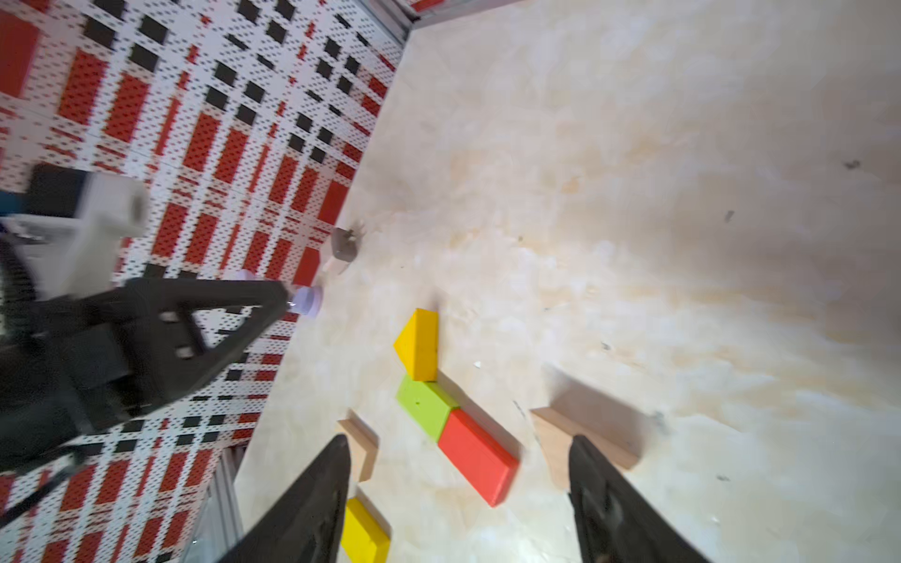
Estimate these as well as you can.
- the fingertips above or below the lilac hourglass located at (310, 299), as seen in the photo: below
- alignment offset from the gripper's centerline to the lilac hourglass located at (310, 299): left 20.1 centimeters, down 13.4 centimeters
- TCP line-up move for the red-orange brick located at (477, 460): right 1.6 centimeters, down 11.9 centimeters
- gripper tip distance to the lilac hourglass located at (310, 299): 39.9 centimeters
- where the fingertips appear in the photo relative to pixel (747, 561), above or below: above
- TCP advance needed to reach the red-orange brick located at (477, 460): 8.2 centimeters
